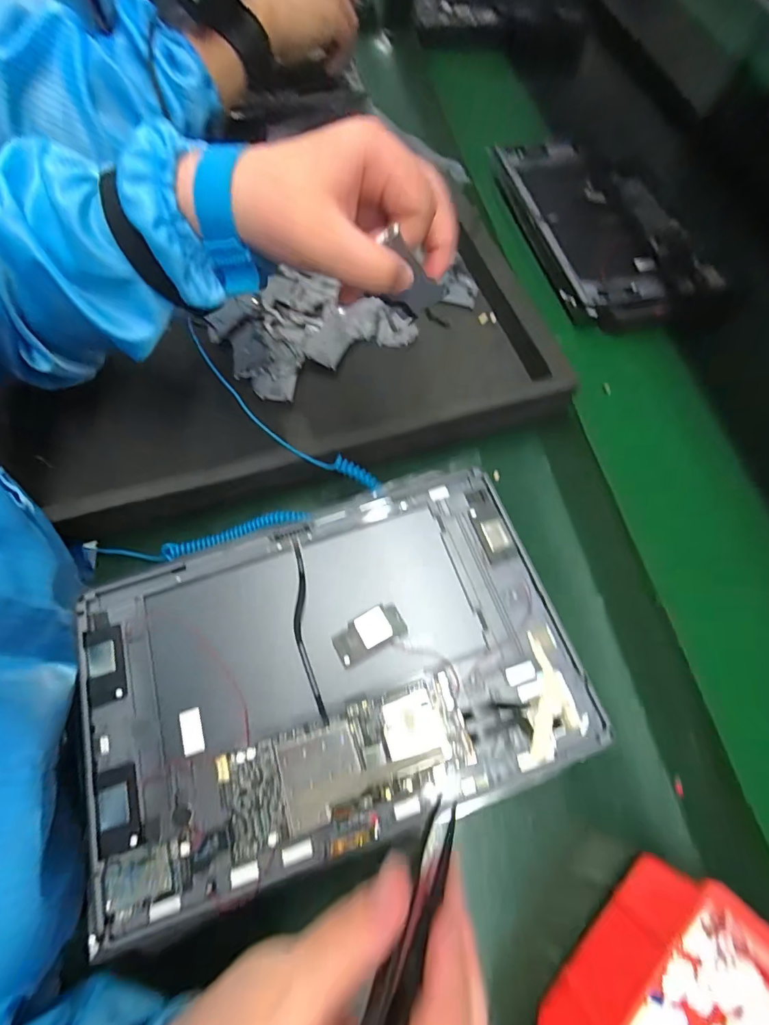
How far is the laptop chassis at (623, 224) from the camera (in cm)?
47.0
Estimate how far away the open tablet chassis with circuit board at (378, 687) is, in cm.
24.4
